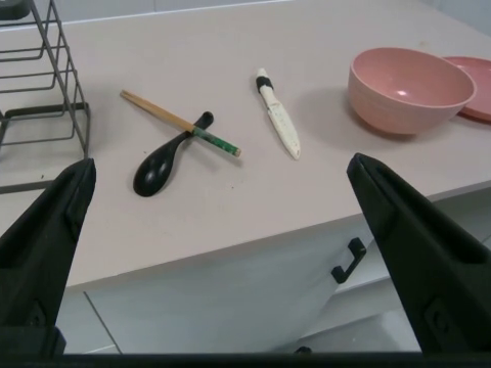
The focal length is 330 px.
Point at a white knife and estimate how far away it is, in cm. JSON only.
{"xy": [279, 118], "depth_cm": 45.8}
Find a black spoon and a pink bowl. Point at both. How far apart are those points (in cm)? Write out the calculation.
Black spoon: pixel (152, 174), depth ~ 36.7 cm
Pink bowl: pixel (411, 90), depth ~ 47.6 cm
Gap across the image ~ 37.8 cm
Depth gap = 47.6 - 36.7 = 10.9 cm
Straight-line distance = sqrt(gap across the image**2 + depth gap**2) = sqrt(37.8**2 + 10.9**2) = 39.3 cm
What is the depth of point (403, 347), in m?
0.966
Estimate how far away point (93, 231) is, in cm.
34.0
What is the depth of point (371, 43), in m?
0.647
